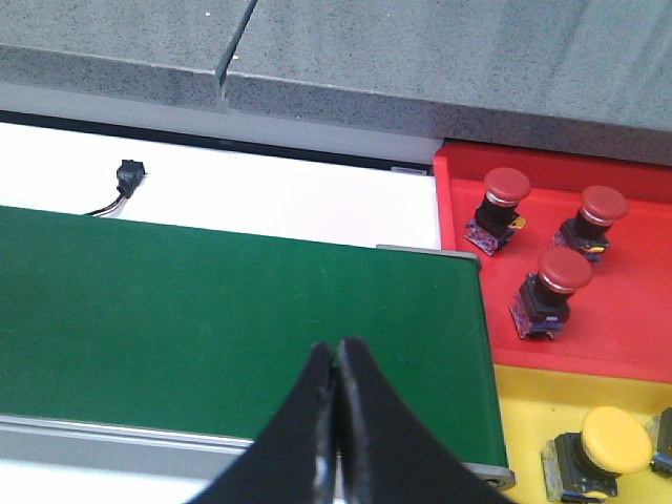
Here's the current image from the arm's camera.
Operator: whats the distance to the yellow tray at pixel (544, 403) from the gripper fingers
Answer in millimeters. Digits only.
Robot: 319
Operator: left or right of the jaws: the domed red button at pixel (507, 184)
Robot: right
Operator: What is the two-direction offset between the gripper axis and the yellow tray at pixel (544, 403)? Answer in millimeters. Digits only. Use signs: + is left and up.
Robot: -150, -176
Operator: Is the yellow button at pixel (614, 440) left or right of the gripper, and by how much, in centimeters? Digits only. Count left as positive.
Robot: -15.3
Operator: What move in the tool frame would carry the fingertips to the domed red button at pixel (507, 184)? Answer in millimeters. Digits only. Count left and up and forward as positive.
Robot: -139, -36, 321
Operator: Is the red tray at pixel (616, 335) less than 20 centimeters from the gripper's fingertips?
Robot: No.
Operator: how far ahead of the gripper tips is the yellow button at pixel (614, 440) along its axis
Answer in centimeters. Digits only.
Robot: 13.6
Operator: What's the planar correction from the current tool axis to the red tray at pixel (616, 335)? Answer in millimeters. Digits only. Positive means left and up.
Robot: -228, -153
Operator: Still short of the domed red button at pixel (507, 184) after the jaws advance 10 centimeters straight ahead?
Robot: Yes.
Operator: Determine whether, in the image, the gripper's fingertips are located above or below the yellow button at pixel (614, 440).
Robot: Above.
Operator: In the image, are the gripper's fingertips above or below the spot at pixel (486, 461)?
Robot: Above.
